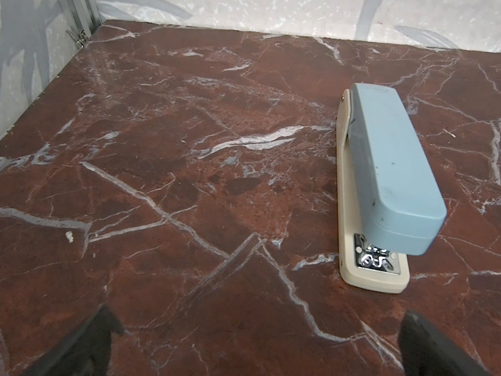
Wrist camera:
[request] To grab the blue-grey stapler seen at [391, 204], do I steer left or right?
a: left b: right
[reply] b: right
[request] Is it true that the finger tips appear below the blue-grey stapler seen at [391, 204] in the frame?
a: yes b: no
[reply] a: yes
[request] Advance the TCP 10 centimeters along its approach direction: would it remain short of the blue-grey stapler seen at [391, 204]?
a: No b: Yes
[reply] a: No
